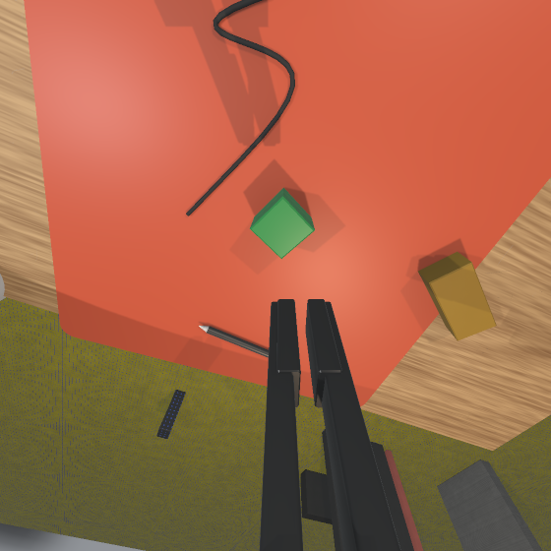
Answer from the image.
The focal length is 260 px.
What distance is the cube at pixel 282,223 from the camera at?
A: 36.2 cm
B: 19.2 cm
B
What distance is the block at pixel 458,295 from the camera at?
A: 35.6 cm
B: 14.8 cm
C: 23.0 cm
C
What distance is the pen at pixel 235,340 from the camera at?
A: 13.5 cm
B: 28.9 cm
B
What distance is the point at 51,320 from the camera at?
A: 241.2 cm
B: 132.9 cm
B
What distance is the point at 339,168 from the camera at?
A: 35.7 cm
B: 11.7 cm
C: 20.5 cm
C
